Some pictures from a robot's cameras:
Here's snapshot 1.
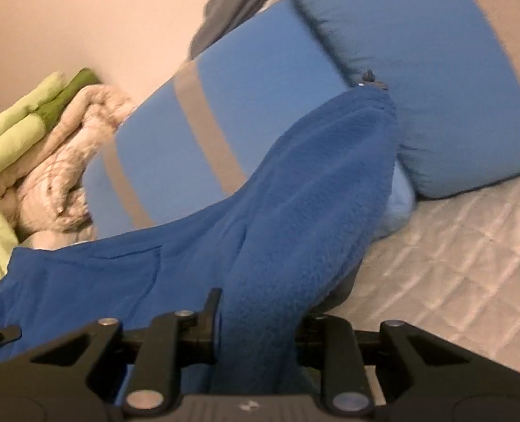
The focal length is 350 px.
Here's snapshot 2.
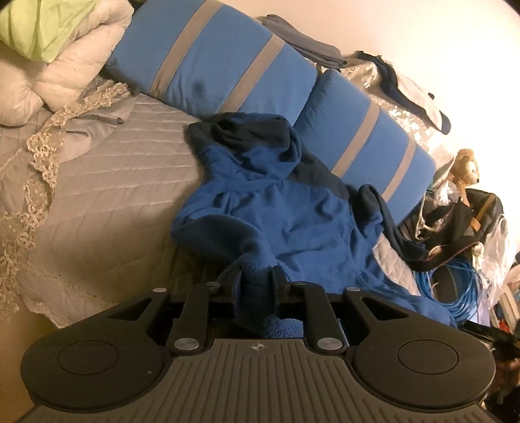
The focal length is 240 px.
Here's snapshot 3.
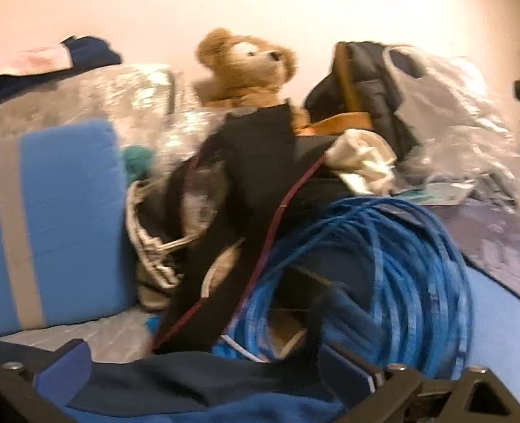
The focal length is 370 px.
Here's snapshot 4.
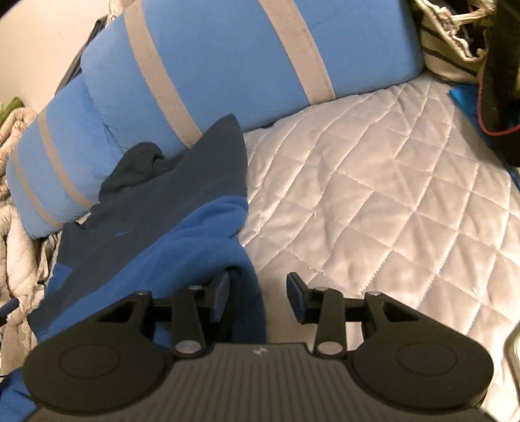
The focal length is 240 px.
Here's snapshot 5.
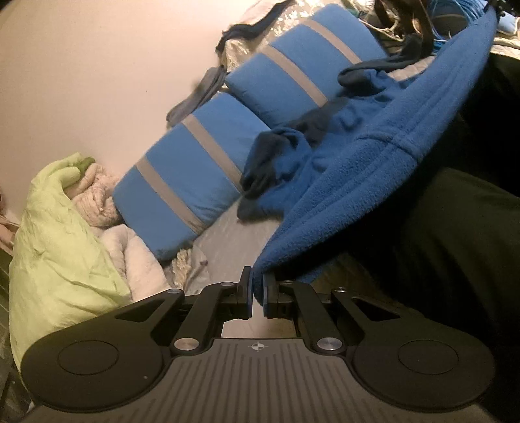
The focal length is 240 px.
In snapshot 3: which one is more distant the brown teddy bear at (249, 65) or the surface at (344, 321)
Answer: The brown teddy bear at (249, 65)
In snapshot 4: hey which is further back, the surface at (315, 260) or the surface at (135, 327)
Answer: The surface at (315, 260)
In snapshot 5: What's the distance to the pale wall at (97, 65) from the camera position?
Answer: Approx. 0.769 metres
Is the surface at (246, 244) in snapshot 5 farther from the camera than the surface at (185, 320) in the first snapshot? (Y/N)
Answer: Y
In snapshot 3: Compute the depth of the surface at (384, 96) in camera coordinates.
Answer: Approx. 0.806 metres
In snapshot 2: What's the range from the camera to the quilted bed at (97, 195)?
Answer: Approx. 0.295 metres
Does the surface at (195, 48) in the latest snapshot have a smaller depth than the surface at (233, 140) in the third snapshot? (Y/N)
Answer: N
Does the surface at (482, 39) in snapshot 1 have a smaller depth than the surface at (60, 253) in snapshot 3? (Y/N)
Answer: Y
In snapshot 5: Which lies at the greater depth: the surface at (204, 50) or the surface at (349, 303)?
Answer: The surface at (204, 50)
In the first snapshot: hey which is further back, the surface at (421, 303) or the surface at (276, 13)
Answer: The surface at (276, 13)
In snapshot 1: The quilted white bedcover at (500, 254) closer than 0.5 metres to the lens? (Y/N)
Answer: Y
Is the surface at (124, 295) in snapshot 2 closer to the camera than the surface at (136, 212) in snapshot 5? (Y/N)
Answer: Y
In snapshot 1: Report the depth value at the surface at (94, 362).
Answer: Approx. 0.066 metres
